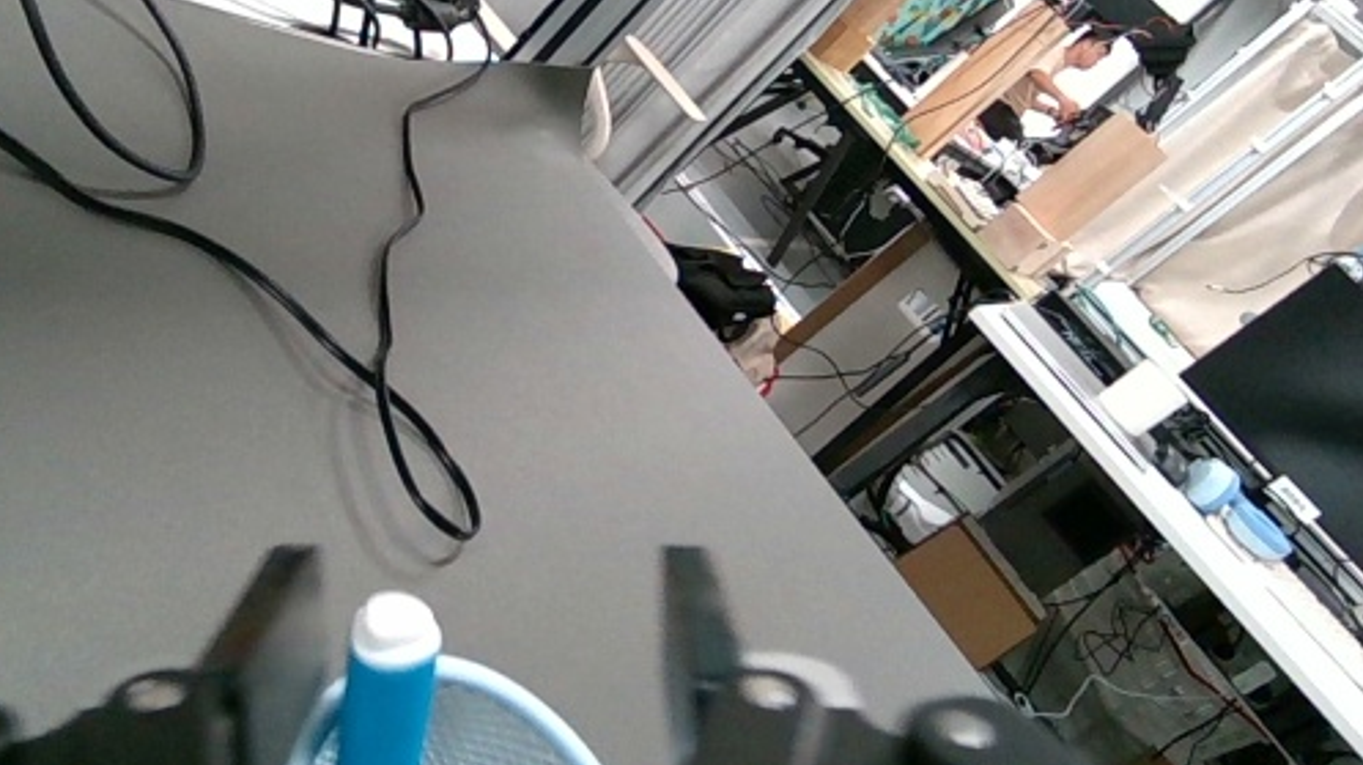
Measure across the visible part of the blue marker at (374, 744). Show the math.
Actual span ≈ 1.1 cm
Endpoints: (337, 739), (424, 751)
Span in pixels = sqrt((424 - 337)^2 + (751 - 739)^2) = 88 px
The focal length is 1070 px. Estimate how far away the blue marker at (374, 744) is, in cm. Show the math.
Distance = focal length * actual span / span in pixels = 1070 * 1.1 / 88 = 13.4 cm
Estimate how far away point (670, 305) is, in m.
0.739
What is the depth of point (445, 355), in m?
0.489
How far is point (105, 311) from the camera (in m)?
0.359
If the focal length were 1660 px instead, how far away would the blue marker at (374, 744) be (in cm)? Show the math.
Distance = focal length * actual span / span in pixels = 1660 * 1.1 / 88 = 20.8 cm
